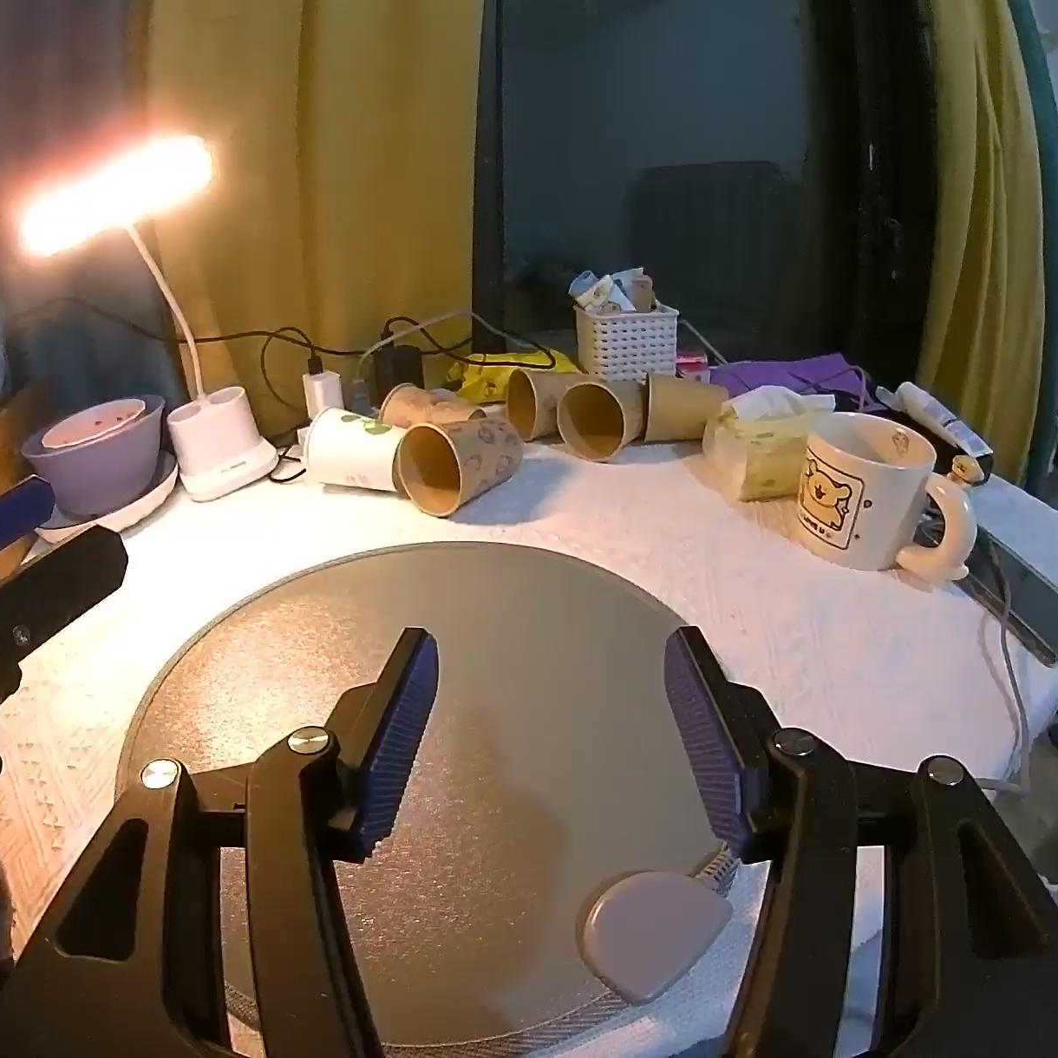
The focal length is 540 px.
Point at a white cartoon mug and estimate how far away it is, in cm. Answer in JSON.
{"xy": [868, 480], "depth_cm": 29.1}
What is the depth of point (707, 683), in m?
0.092
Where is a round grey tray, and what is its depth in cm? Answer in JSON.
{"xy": [550, 781], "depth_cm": 20.0}
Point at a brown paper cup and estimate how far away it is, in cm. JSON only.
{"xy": [473, 449], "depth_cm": 38.5}
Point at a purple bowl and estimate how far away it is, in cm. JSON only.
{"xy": [97, 476], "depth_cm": 33.7}
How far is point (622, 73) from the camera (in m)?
0.640
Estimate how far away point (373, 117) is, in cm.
39.1
